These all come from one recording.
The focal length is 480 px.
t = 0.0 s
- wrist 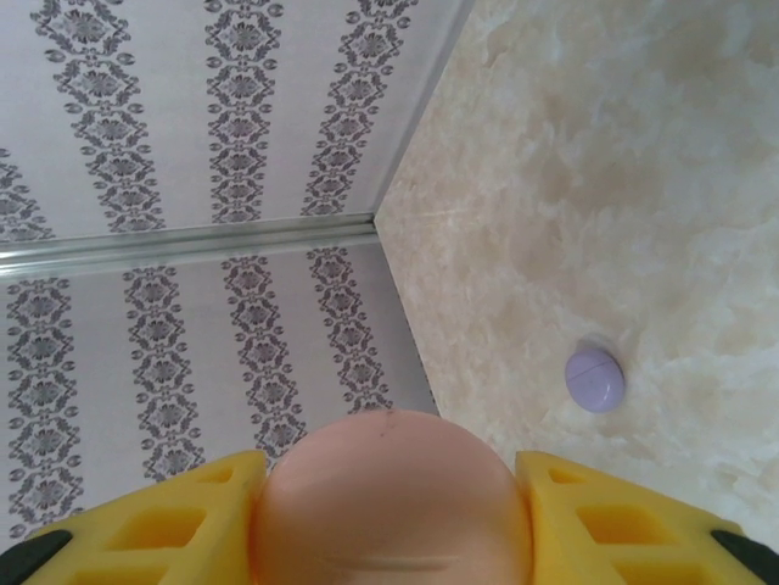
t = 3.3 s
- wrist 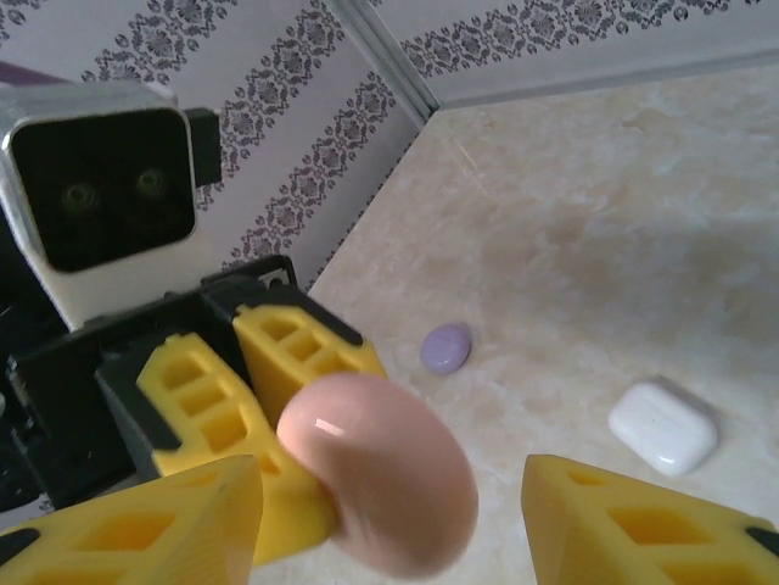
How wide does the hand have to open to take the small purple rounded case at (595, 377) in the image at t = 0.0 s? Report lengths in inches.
1.7
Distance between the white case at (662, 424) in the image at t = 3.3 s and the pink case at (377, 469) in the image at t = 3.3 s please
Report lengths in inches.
10.7
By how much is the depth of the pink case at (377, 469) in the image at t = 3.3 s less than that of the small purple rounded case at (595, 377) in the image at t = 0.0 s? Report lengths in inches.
10.5
